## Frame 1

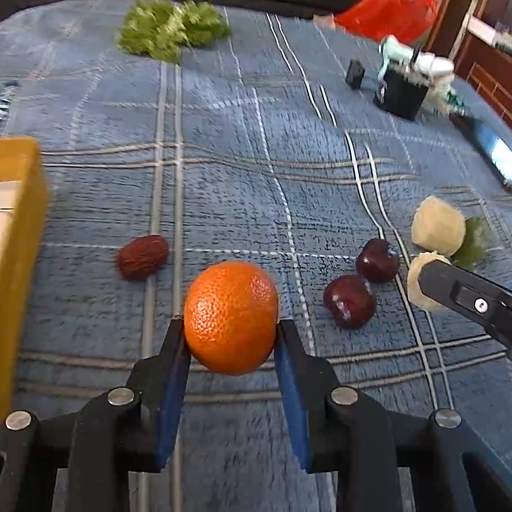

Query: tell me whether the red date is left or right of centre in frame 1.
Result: left
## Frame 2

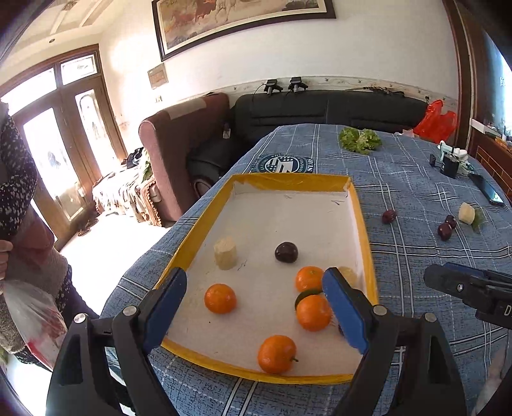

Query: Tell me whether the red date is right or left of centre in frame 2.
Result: right
